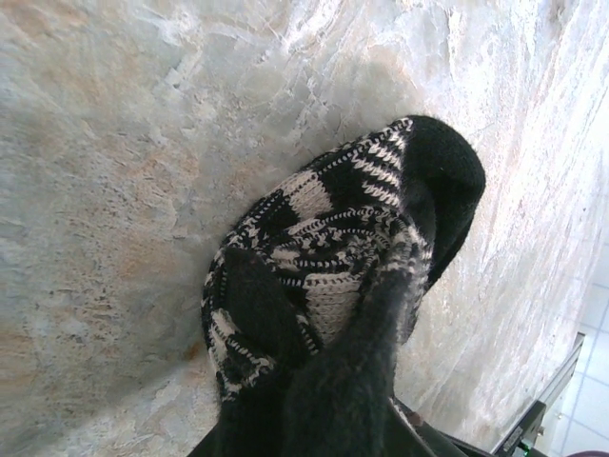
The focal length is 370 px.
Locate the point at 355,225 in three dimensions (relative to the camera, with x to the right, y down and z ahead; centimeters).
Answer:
(1.4, -0.1, 9.8)

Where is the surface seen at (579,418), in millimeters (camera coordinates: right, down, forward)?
(456, 310, 609)

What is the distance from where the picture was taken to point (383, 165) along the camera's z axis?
0.101m

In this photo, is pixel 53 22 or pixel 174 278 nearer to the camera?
pixel 53 22

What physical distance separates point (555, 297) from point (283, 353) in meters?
0.399

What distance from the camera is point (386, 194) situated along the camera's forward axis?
103mm

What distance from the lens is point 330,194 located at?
0.328 ft

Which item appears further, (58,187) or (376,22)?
(376,22)

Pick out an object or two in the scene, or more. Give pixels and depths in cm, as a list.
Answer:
- marbled tabletop (115, 143): 7.2 cm

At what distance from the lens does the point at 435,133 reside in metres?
0.111

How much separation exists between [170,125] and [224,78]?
0.65 inches

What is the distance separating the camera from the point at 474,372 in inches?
10.25

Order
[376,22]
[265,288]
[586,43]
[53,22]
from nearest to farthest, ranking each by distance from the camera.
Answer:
[53,22]
[265,288]
[376,22]
[586,43]

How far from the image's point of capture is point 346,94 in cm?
11.0

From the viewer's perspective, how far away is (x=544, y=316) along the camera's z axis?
36.6cm

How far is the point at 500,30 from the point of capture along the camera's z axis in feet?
0.534

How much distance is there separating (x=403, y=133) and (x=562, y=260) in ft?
1.112

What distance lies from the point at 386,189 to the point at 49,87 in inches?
3.09
